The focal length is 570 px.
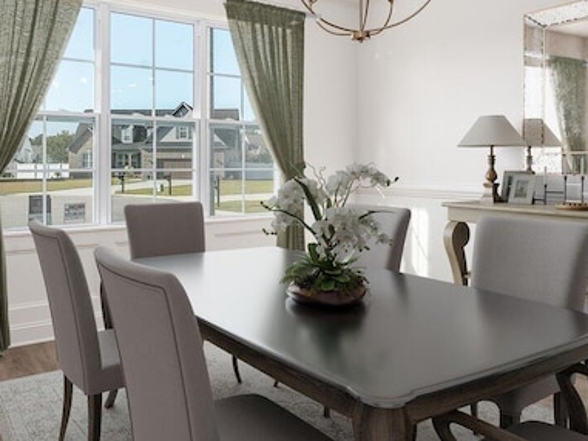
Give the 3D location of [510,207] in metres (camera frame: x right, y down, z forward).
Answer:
(1.37, -0.09, 3.72)

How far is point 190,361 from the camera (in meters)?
1.26

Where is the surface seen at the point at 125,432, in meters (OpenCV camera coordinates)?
(-0.76, 0.95, 2.58)

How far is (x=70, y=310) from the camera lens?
2.06 metres

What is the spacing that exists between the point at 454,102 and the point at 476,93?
0.20m

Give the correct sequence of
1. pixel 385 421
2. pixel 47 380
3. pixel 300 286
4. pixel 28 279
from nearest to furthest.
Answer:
pixel 385 421 < pixel 300 286 < pixel 47 380 < pixel 28 279

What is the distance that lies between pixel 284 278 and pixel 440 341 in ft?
1.97

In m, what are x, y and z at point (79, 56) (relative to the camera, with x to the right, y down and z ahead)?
(-1.56, -1.19, 3.96)

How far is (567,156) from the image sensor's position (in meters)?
3.91

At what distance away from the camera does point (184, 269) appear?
253cm

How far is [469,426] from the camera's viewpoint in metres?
1.40

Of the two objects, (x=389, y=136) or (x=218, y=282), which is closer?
(x=218, y=282)

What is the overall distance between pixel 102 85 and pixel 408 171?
105 inches

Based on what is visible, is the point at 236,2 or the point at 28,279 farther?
the point at 236,2

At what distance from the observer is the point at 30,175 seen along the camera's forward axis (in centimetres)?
385

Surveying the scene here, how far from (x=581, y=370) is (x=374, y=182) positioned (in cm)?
84

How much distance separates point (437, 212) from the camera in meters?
4.78

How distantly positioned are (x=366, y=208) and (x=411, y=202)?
207cm

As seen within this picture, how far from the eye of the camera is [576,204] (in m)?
3.52

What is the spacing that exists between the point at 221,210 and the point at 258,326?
3.14m

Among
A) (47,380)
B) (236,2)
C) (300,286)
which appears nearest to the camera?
(300,286)

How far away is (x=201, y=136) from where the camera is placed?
4.59 metres

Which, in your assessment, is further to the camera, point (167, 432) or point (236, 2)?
point (236, 2)
